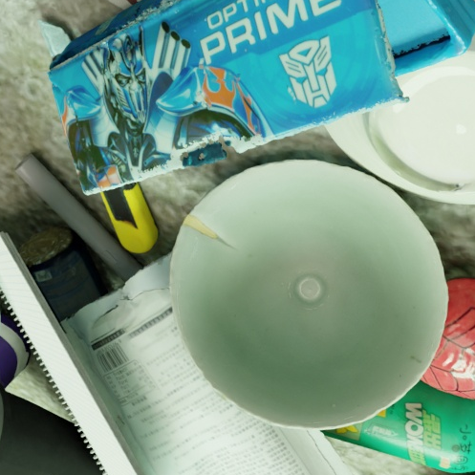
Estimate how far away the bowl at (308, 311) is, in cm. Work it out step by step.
Edge pixels: (169, 293), (447, 293)
True size ~ 18.4 cm
Size in the image = 447 - 169 = 278 px
Focal length ~ 880 px
Distance = focal length * true size / size in the image = 880 * 18.4 / 278 = 58.2 cm
